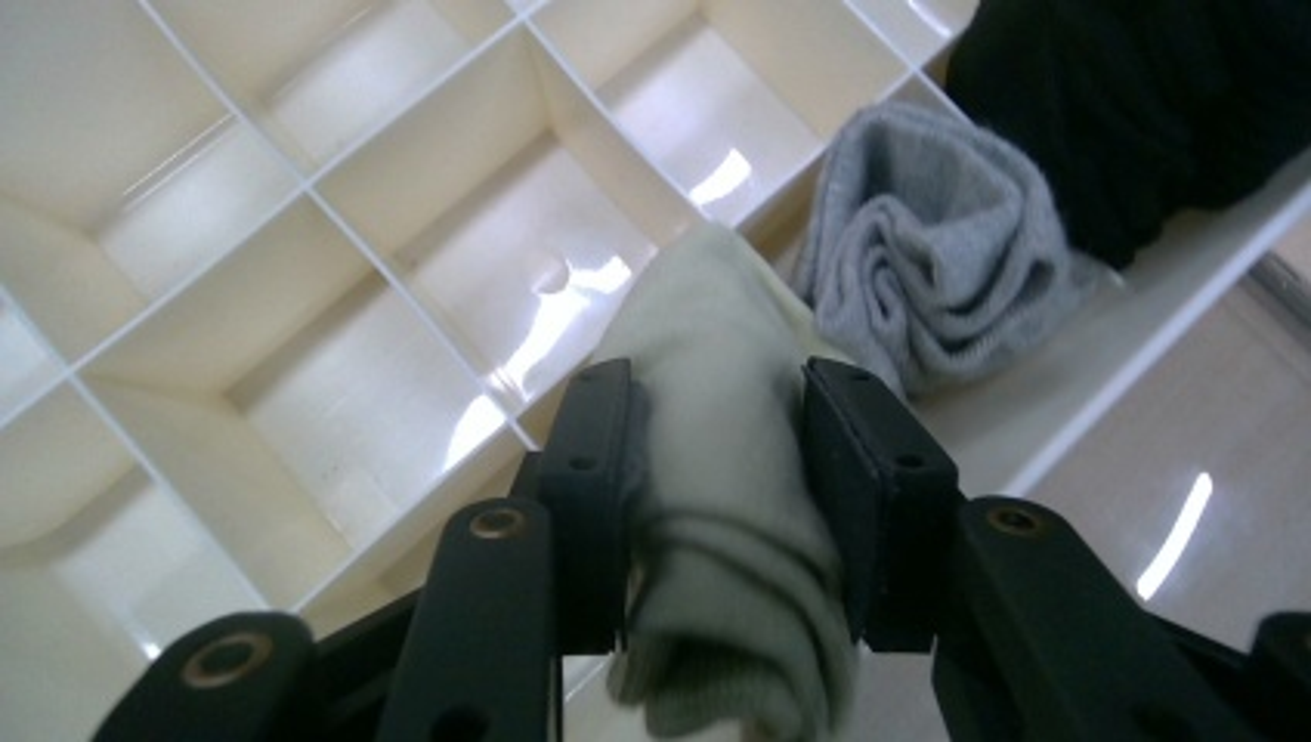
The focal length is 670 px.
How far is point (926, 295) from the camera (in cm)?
12.0
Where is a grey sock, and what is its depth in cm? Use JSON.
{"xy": [944, 258], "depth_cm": 11.2}
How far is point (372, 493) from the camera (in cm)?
17.3
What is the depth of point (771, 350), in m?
0.103
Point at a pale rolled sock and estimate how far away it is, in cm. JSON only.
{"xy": [728, 511], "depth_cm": 8.4}
